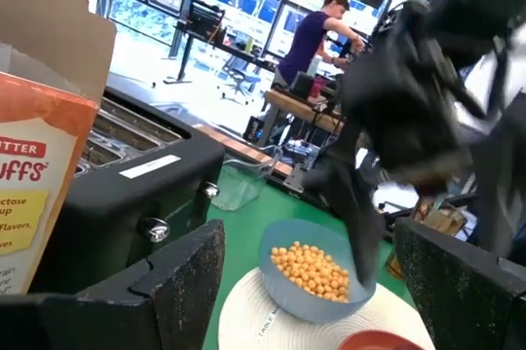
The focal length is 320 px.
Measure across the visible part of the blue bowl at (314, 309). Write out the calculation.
Physical span ≈ 17.2 cm
Edge pixels: (279, 221), (340, 318)
Span in pixels = √((340 - 279)² + (318 - 221)²) = 115 px
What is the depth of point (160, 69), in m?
3.84
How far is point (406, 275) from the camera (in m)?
0.10
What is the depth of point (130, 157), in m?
0.30
